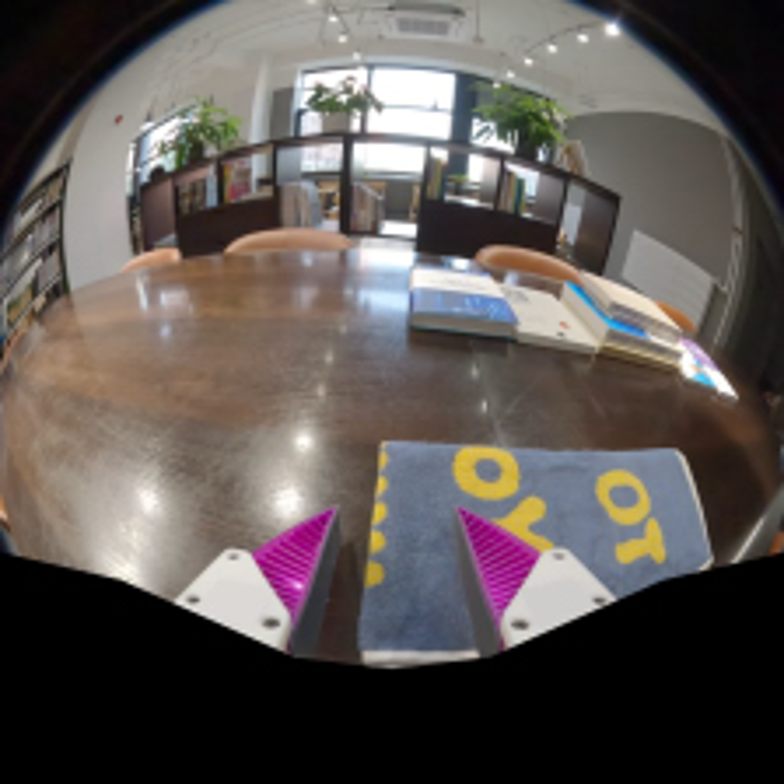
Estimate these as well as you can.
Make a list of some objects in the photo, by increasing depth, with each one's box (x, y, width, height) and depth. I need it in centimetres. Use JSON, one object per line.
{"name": "blue and yellow towel", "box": [357, 441, 353, 221], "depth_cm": 18.1}
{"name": "blue and white book", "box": [560, 284, 122, 87], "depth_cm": 40.6}
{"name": "stacked book", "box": [560, 273, 122, 98], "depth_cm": 42.1}
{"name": "blue and white book", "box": [410, 266, 108, 74], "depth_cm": 43.4}
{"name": "open white book", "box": [500, 284, 98, 70], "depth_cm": 44.7}
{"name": "brown leather chair", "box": [224, 228, 130, 28], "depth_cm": 74.3}
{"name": "brown leather chair", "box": [122, 248, 60, 25], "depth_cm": 74.8}
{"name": "brown leather chair", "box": [476, 245, 105, 39], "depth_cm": 75.7}

